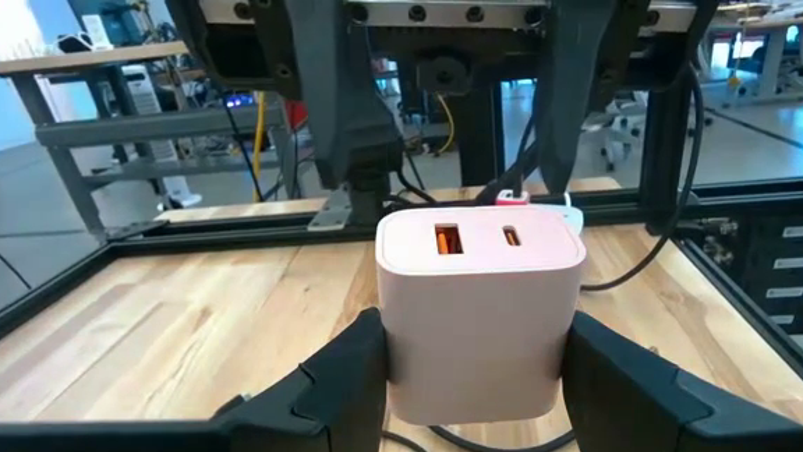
The physical width of the pale pink charger comes out to 4.0 cm.
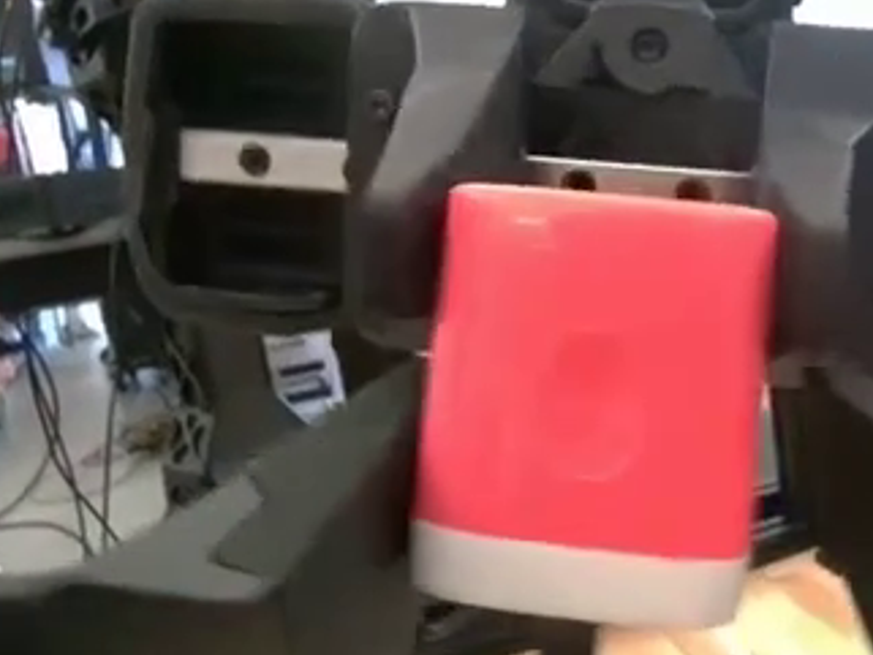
The physical width of the red USB charger block comes out to 3.3 cm.
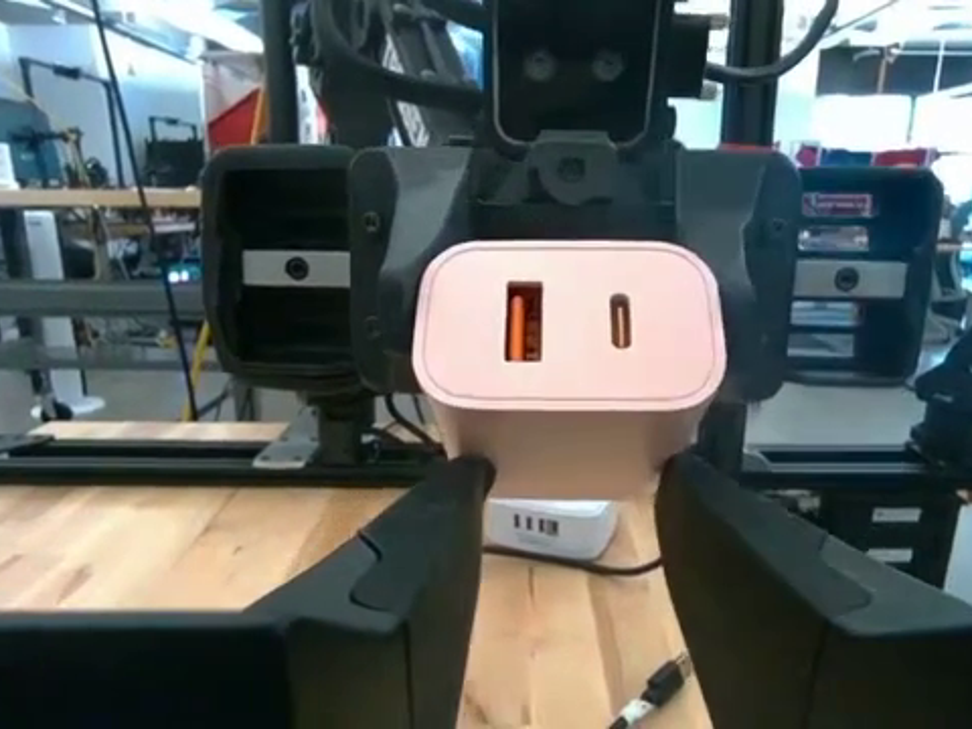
The physical width of the pink charger comes out to 4.4 cm.
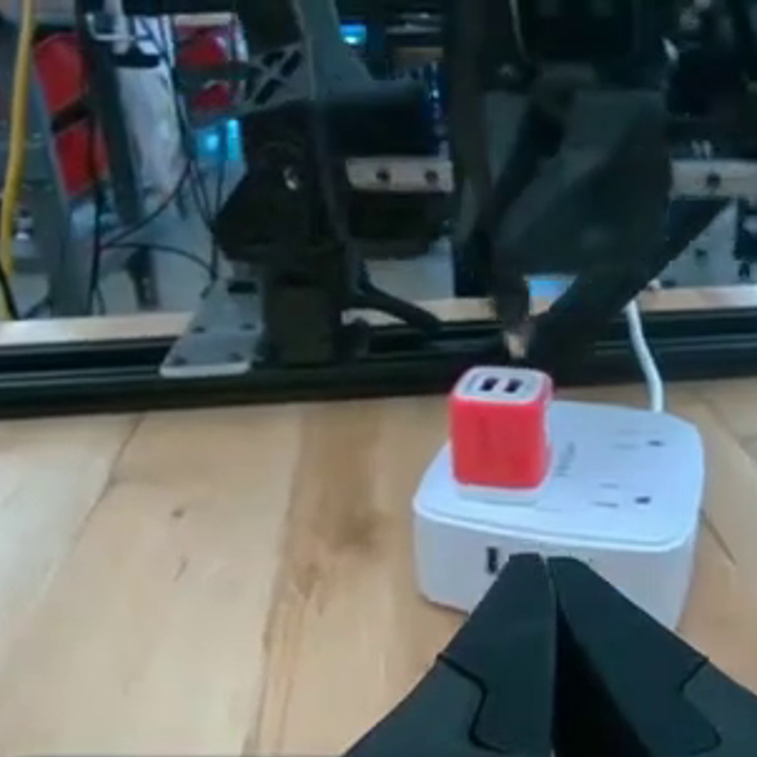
The physical width of the red adapter comes out to 3.3 cm.
